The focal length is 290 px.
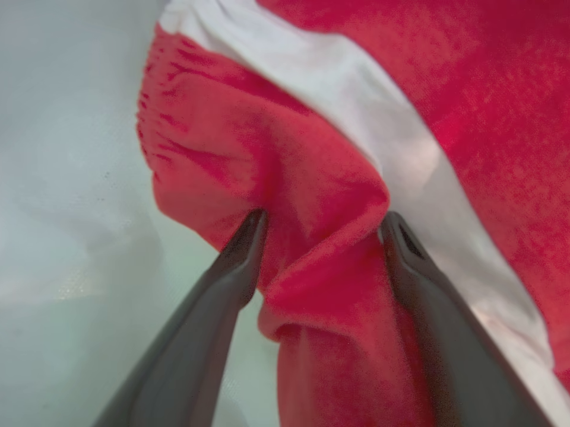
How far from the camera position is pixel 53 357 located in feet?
0.414

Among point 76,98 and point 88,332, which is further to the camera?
point 88,332

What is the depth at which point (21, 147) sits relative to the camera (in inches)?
4.32

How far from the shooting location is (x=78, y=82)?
0.351 ft

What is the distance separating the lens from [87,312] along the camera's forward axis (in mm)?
133

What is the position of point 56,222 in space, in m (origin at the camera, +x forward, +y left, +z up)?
(0.124, 0.091, -0.004)

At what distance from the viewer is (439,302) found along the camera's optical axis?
0.067 metres

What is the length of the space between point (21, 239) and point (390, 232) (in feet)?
0.457

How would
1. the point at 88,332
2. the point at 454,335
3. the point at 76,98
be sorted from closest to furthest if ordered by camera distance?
the point at 454,335, the point at 76,98, the point at 88,332

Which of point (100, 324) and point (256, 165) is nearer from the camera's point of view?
point (256, 165)

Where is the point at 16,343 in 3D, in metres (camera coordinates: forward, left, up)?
(0.122, 0.106, -0.052)

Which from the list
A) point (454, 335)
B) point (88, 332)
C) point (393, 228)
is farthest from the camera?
point (88, 332)

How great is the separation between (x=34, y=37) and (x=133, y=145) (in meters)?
0.047

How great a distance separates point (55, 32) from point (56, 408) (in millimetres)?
141

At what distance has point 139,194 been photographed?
0.134 metres

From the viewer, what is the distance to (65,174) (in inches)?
4.74

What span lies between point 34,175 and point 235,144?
8.2 centimetres

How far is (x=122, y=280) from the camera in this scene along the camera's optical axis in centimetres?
13.8

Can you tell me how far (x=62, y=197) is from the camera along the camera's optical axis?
0.122 m

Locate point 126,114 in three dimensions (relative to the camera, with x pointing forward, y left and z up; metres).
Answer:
(0.122, 0.063, 0.040)

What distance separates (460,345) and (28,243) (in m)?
0.153

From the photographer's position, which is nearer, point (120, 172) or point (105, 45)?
point (105, 45)

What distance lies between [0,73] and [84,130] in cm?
3.0
